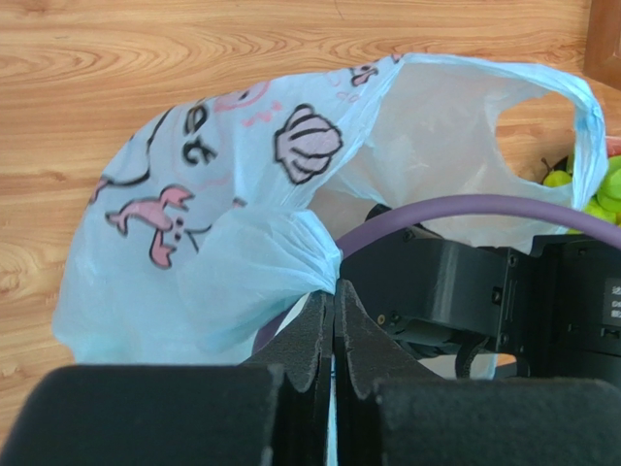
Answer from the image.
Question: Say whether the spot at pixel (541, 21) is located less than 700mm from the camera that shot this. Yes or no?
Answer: yes

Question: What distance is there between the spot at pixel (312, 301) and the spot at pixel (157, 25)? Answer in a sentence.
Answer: The estimated distance from the spot at pixel (157, 25) to the spot at pixel (312, 301) is 415mm.

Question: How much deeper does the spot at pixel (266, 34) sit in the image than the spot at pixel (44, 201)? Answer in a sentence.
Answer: From the viewpoint, the spot at pixel (266, 34) is farther than the spot at pixel (44, 201) by approximately 62mm.

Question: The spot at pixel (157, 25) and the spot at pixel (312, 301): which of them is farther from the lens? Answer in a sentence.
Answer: Comparing how far the spot at pixel (157, 25) and the spot at pixel (312, 301) are from the camera, the farther is the spot at pixel (157, 25).

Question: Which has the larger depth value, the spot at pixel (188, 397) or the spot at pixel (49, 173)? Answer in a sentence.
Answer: Looking at the spot at pixel (188, 397) and the spot at pixel (49, 173), the one further back is the spot at pixel (49, 173).

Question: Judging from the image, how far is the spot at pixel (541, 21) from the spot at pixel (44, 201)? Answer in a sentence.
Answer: Taking depth into account, the spot at pixel (541, 21) and the spot at pixel (44, 201) are 608mm apart.

